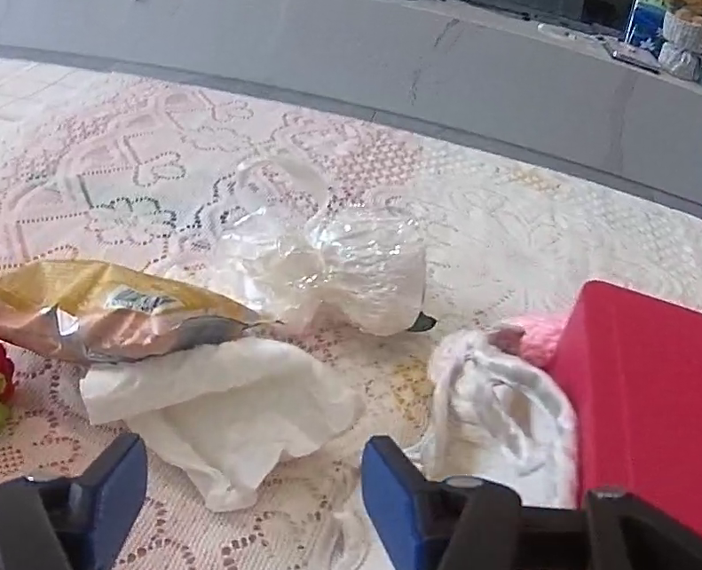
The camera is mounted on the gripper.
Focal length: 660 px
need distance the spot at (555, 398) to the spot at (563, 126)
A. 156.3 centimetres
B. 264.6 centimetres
A

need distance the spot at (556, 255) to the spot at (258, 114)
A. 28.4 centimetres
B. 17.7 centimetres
A

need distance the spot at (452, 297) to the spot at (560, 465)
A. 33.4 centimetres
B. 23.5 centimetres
B

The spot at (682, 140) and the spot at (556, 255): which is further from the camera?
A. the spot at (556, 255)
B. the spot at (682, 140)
B

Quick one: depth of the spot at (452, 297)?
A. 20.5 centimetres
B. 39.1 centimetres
B

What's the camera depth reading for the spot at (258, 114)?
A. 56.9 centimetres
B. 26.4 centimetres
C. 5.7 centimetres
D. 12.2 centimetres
A

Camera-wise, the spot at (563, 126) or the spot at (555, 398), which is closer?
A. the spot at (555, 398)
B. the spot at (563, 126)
A

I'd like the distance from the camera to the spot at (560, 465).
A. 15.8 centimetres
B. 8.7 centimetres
A

